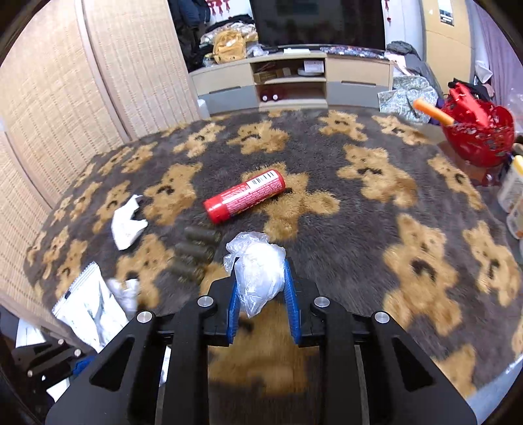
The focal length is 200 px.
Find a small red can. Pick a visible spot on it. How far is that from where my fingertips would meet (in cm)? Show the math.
Where the fingertips would meet: pixel (263, 270), depth ≈ 12.9 cm
Small red can: pixel (242, 196), depth ≈ 21.4 cm
Ahead = object depth - fingertip depth = 21.4 - 12.9 = 8.5 cm
Right of the fingertips ≈ -2.1 cm
Down from the fingertips ≈ -5.6 cm
Total distance = sqrt(ahead^2 + right^2 + down^2) = sqrt(8.5^2 + (-2.1)^2 + (-5.6)^2) = 10.4 cm
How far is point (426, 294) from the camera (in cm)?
12.6
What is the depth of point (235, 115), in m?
0.445
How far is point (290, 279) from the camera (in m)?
0.097
